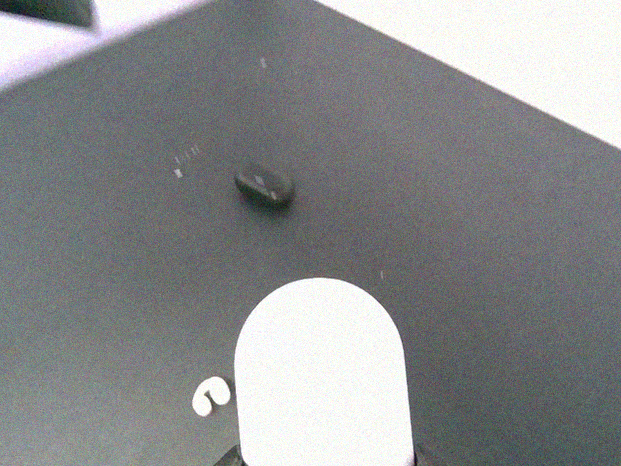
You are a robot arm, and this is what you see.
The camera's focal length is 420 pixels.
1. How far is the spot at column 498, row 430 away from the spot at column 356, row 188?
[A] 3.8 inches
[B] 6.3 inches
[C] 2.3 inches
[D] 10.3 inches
[D] 10.3 inches
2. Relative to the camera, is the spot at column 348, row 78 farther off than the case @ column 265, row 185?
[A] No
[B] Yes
[B] Yes
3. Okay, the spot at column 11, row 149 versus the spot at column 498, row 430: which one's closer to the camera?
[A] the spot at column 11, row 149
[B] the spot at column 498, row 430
[B] the spot at column 498, row 430
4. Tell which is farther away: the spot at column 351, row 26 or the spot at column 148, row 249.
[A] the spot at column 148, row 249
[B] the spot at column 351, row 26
[B] the spot at column 351, row 26
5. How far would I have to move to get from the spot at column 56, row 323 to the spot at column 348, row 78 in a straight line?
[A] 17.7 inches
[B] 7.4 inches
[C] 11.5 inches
[A] 17.7 inches
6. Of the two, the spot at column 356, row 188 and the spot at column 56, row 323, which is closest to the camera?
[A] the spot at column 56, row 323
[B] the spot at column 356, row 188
[A] the spot at column 56, row 323
